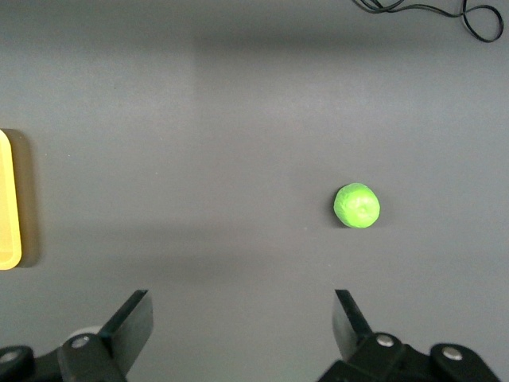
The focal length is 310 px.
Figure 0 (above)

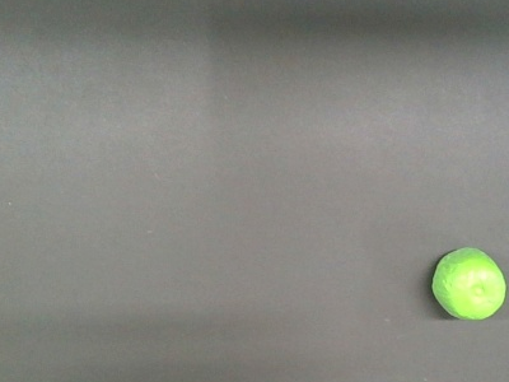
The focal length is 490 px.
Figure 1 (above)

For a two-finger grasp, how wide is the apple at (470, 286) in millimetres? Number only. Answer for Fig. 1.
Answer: 80
